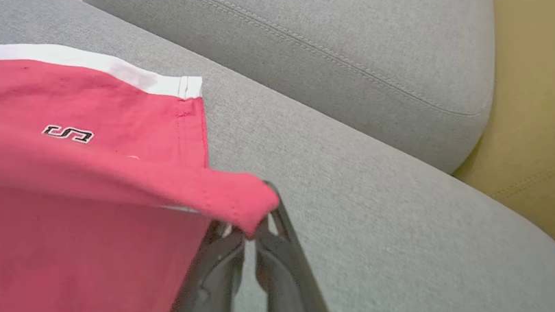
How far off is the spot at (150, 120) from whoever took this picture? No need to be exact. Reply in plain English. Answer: Around 9 inches.
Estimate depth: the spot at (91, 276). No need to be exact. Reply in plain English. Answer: Depth: 6 inches.
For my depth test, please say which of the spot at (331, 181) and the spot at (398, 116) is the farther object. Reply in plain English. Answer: That's the spot at (398, 116).
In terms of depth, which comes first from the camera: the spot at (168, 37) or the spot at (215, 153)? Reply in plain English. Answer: I'd say the spot at (215, 153).
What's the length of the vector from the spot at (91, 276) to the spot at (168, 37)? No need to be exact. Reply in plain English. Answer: That's roughly 13 inches.
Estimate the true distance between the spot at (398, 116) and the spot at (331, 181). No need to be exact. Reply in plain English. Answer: I'd say 8 inches.
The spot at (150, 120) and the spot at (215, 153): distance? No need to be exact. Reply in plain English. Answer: The distance is about 2 inches.
